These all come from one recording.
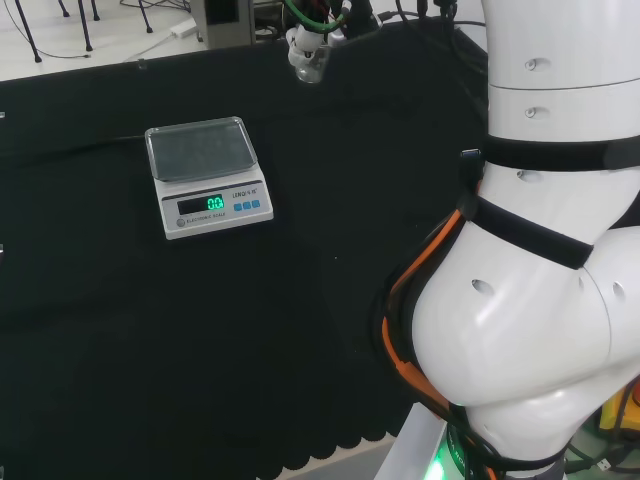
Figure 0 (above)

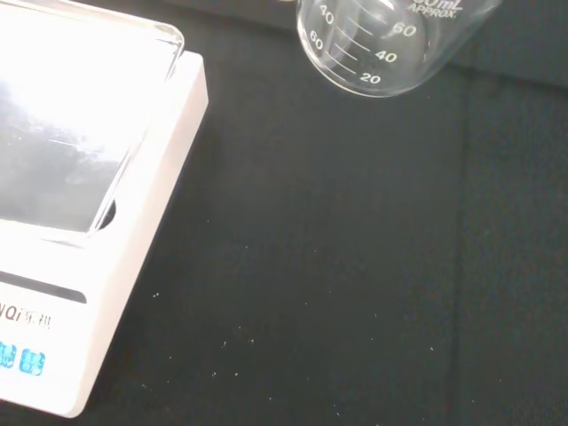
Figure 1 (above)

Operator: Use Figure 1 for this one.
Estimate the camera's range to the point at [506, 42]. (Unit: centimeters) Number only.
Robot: 47.6
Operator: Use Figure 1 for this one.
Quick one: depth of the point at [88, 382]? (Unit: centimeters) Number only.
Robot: 30.4
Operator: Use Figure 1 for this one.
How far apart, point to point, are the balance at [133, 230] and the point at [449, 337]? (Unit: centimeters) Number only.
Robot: 20.9
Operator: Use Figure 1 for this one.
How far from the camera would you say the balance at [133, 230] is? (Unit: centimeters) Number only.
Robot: 31.9
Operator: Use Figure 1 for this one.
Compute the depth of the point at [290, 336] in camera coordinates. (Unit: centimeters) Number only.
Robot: 34.2
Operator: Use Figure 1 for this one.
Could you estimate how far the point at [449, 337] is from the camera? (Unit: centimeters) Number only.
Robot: 35.0
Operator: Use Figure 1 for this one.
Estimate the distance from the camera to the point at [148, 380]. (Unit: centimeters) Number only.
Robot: 32.3
